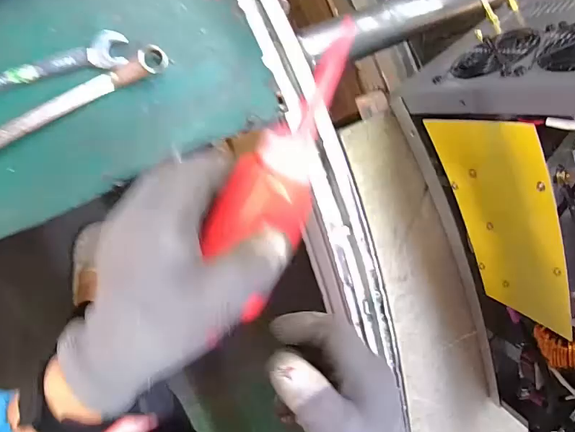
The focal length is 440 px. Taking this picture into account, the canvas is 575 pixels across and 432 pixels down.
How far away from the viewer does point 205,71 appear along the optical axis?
0.322 m

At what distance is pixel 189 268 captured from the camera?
7.82 inches

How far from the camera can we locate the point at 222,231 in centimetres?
23.0

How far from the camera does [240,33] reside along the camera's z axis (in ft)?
1.073

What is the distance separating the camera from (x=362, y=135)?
41.1 cm

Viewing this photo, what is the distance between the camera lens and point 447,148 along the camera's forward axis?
1.299ft

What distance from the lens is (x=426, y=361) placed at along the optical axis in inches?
19.55

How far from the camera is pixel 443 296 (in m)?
0.488

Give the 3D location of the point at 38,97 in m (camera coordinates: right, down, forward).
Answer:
(-0.178, -0.090, 0.279)

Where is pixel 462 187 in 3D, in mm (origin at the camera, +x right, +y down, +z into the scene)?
(175, -27, 410)

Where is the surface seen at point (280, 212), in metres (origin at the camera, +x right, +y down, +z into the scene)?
(-0.004, -0.002, 0.234)

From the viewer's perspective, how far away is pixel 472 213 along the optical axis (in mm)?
418
